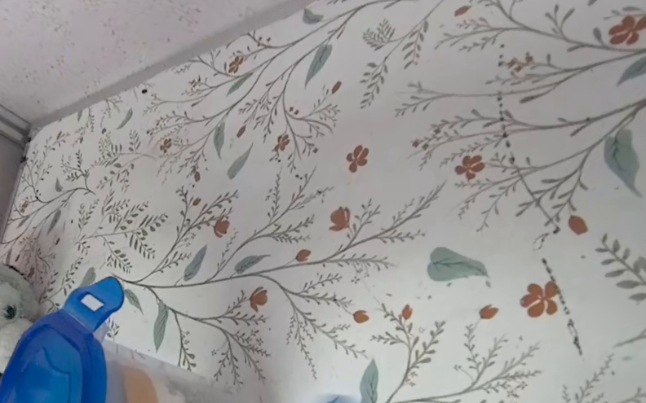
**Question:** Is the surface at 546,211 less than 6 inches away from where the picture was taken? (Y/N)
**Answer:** N.

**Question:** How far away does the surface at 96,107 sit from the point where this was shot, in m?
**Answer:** 0.615

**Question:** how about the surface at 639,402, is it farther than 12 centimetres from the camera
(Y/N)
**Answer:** Y.

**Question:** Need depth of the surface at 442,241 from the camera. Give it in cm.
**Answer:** 32.0

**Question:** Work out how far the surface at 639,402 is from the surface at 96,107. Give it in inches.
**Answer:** 22.3

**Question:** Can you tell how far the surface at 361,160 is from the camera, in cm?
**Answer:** 37.4

